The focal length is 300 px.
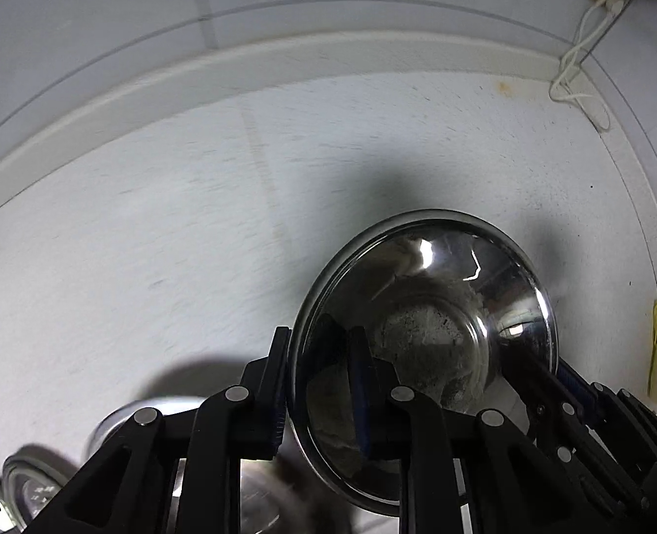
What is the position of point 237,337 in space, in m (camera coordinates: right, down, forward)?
(-0.061, 0.048, 0.194)

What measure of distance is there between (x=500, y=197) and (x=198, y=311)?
273 millimetres

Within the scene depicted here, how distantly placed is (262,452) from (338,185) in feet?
0.641

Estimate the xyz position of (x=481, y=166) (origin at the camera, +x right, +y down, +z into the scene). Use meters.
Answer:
(0.146, -0.093, 0.249)

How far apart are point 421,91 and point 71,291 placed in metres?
0.374

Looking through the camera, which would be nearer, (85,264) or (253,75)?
(85,264)

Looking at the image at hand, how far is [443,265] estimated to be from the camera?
0.126 m

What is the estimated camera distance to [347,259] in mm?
104

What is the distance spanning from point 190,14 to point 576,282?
42.2 cm

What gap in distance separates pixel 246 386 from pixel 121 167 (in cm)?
23.4

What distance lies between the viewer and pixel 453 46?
23.7 cm

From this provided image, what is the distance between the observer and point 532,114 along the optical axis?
0.282 metres

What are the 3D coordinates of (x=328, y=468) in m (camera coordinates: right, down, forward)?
(0.001, 0.074, 0.093)

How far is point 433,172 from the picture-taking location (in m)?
0.240

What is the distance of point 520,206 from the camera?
0.245m

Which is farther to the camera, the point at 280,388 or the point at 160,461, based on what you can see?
the point at 280,388

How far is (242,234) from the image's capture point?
209 mm

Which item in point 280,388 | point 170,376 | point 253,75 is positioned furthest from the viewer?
point 253,75

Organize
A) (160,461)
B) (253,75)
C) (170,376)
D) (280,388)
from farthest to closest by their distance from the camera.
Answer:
(253,75)
(170,376)
(280,388)
(160,461)

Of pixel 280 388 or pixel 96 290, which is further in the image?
pixel 96 290

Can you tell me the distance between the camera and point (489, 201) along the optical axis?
0.791 feet

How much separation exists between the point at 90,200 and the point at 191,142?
10.6 cm

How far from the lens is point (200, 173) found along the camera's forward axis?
21.6 centimetres
